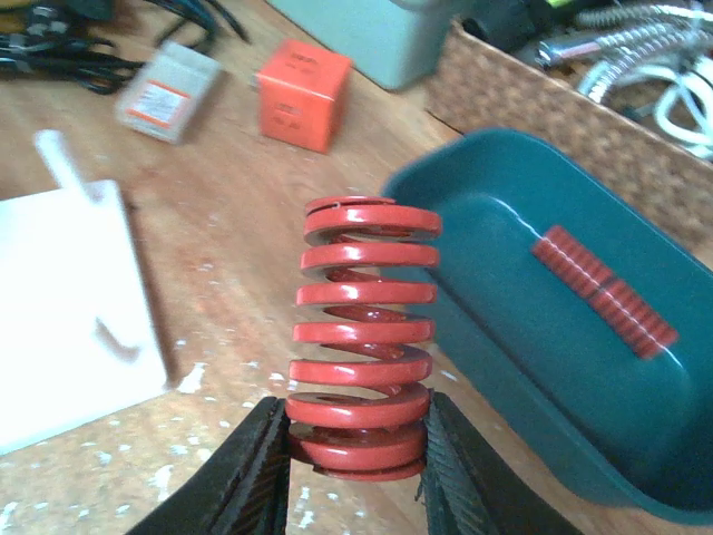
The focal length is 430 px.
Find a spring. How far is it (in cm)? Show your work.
Location: (352, 437)
Edge pixels: (351, 478), (375, 197)
Apparent size = √((375 − 351)² + (478 − 197)²) = 282 px
Real size ≈ 5.0 cm
Depth = focal length × real size ÷ apparent size = 430 × 5.0 ÷ 282 = 7.6 cm
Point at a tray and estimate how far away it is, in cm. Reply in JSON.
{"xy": [617, 422], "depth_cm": 27.5}
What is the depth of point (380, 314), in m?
0.084
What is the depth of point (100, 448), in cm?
22.7
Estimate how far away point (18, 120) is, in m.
0.337
